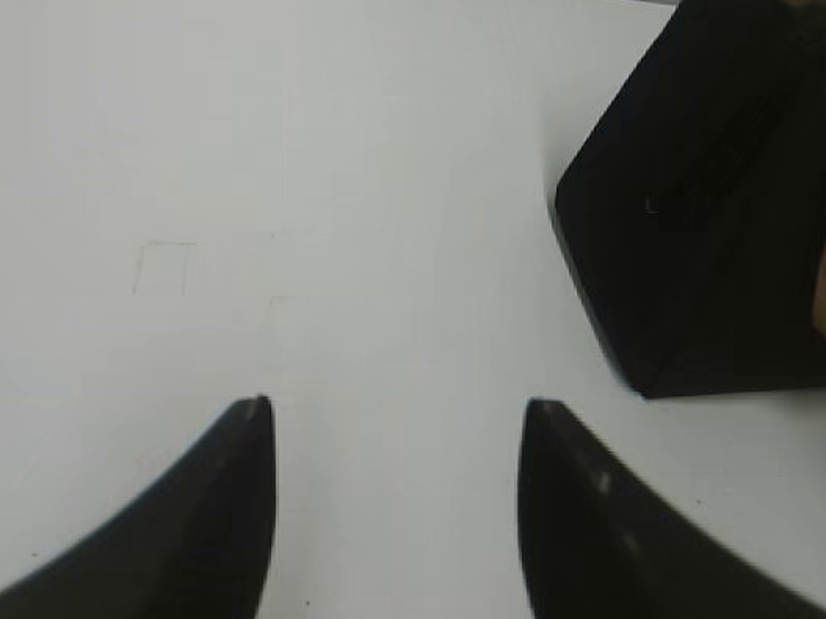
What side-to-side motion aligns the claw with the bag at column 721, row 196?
14.6 centimeters right
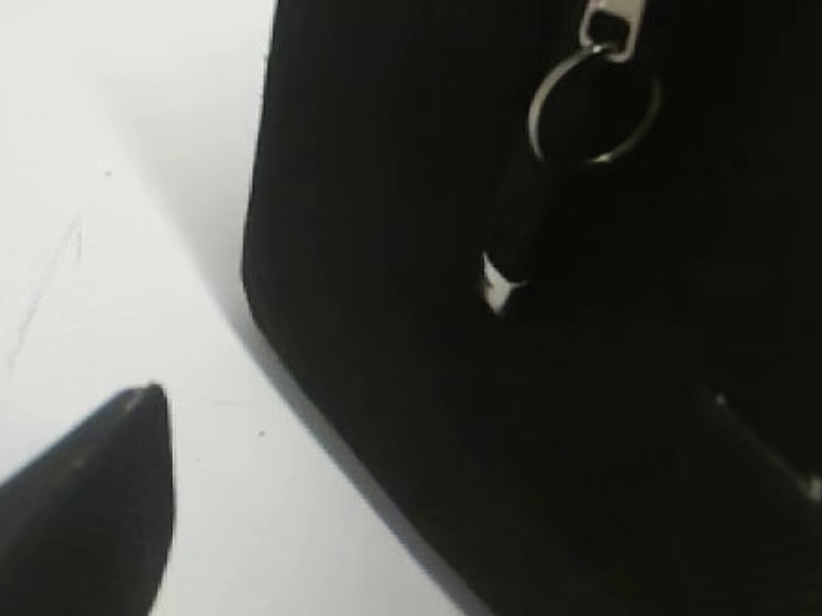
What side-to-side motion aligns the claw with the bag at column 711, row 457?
3.2 centimeters right
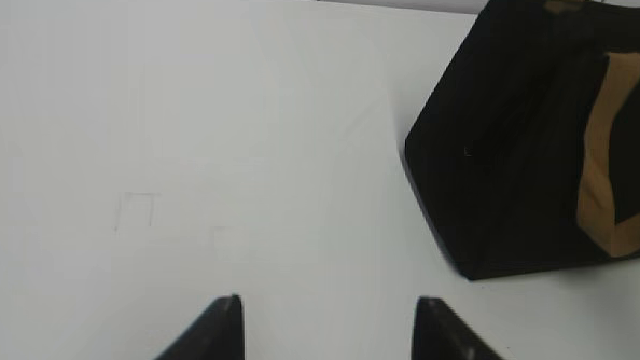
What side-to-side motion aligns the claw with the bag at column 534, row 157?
13.8 centimeters right
